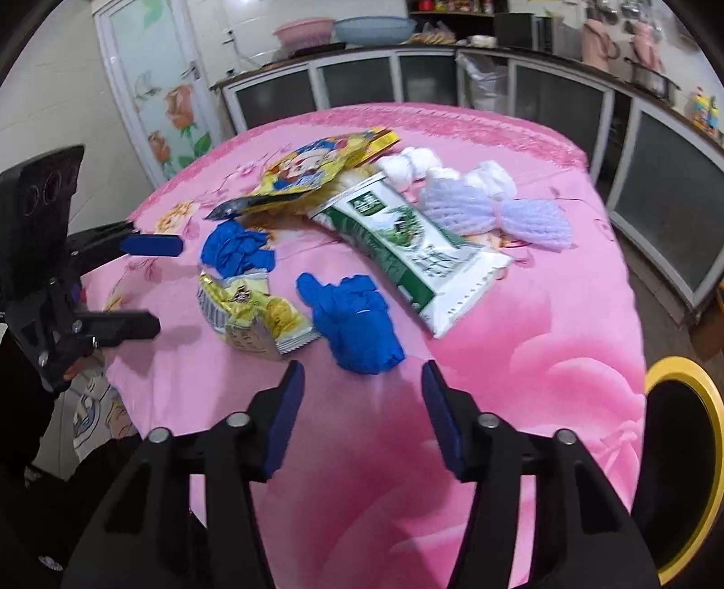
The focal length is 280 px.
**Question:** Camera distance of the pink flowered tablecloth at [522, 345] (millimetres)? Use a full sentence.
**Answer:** The pink flowered tablecloth at [522, 345] lies at roughly 163 millimeters from the camera.

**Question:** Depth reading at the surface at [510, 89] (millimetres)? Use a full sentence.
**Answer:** The range from the camera to the surface at [510, 89] is 1015 millimeters.

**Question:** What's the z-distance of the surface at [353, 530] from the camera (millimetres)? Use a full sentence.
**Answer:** The distance from the camera to the surface at [353, 530] is 103 millimeters.

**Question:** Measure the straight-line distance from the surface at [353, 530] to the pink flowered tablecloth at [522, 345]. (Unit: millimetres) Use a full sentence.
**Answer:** A straight line from the surface at [353, 530] to the pink flowered tablecloth at [522, 345] would be 153 millimeters long.

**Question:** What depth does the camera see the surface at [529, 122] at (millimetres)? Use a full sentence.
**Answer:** From the lens, the surface at [529, 122] is about 475 millimeters away.

